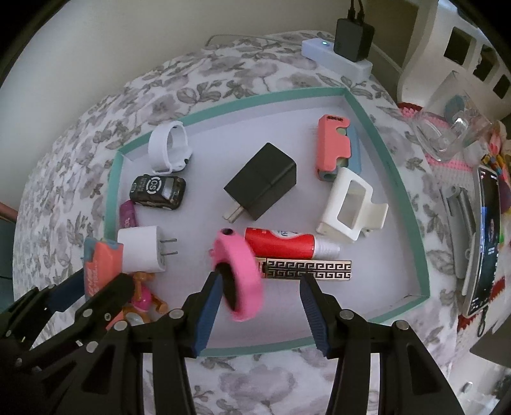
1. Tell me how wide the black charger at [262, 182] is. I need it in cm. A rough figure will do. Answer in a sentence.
A grasp on the black charger at [262, 182] requires a jaw opening of about 4 cm.
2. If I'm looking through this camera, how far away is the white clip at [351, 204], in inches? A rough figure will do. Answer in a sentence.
Looking through the camera, the white clip at [351, 204] is about 6 in away.
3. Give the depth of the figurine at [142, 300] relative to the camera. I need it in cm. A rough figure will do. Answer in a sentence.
The figurine at [142, 300] lies at roughly 14 cm from the camera.
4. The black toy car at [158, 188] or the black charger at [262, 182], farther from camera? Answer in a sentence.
Between the black toy car at [158, 188] and the black charger at [262, 182], the greater distance from the camera belongs to the black toy car.
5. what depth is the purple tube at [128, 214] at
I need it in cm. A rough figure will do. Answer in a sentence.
The distance from the camera to the purple tube at [128, 214] is 18 cm.
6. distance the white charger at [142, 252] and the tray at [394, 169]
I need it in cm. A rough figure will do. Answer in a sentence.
The straight-line distance between the white charger at [142, 252] and the tray at [394, 169] is 23 cm.
